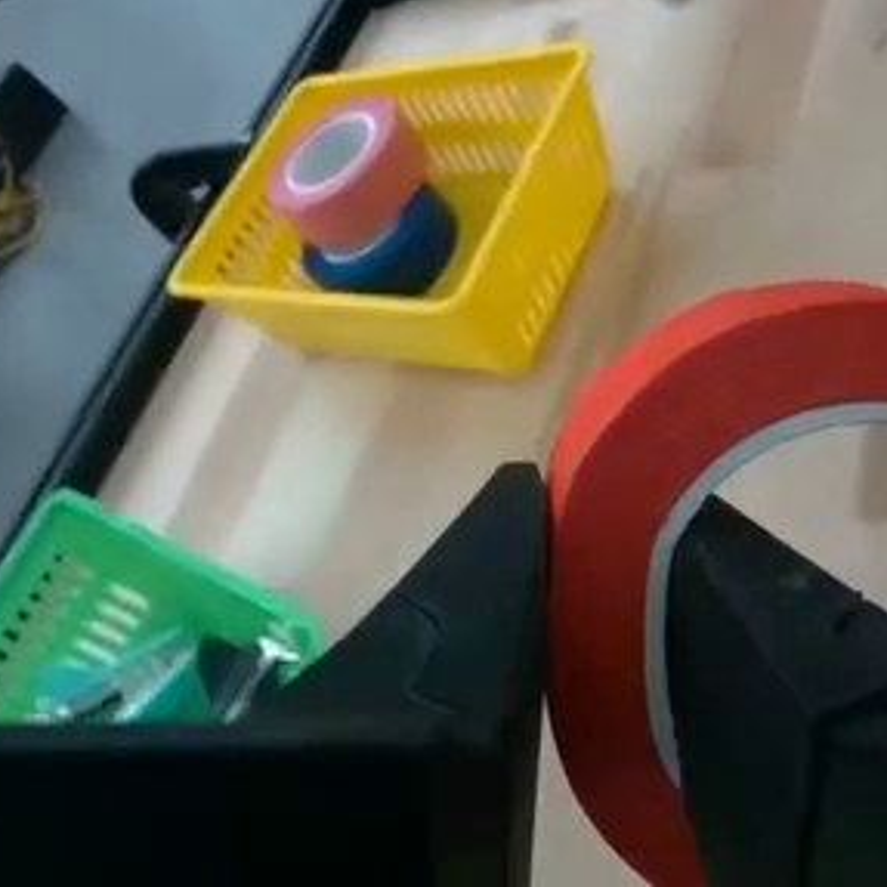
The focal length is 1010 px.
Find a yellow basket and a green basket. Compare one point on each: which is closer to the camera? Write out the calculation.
Yellow basket: pixel (502, 109), depth ≈ 41.2 cm
Green basket: pixel (97, 582), depth ≈ 35.3 cm
Depths: 35.3 < 41.2
Closer to the camera: green basket
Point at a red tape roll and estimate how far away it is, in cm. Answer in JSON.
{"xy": [783, 350], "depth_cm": 8.8}
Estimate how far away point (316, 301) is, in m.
0.367
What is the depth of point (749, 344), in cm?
8.8
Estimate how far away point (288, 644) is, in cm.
26.3
